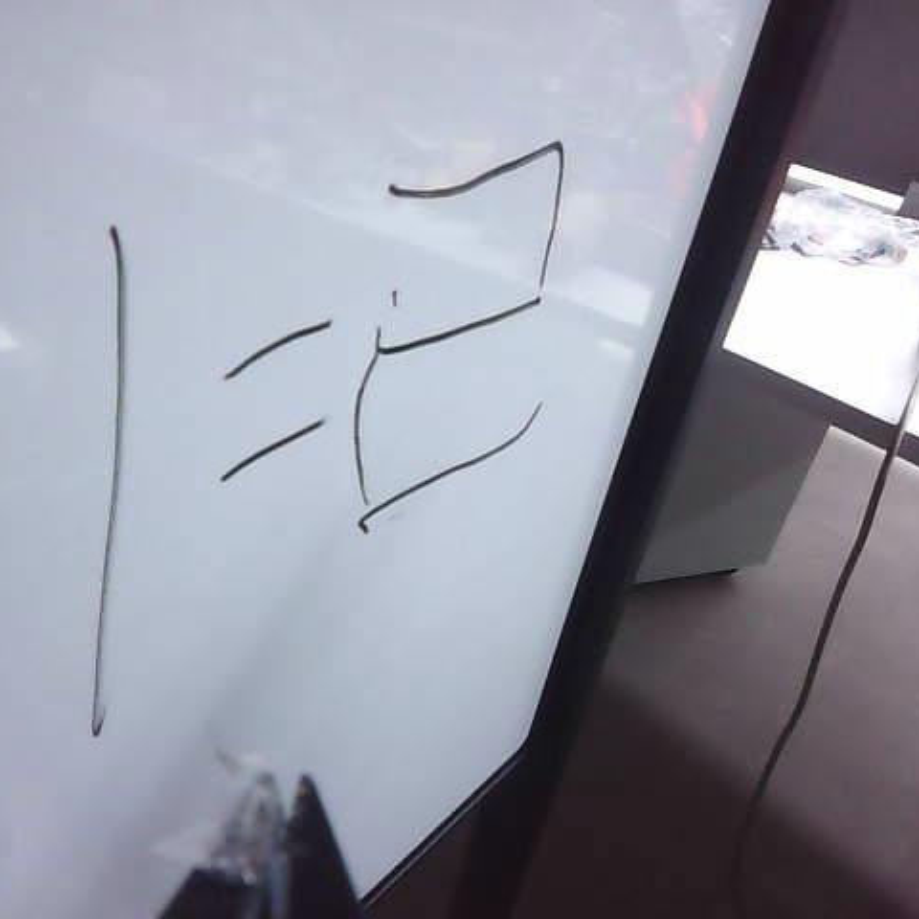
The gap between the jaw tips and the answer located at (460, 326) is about eighteen centimetres.
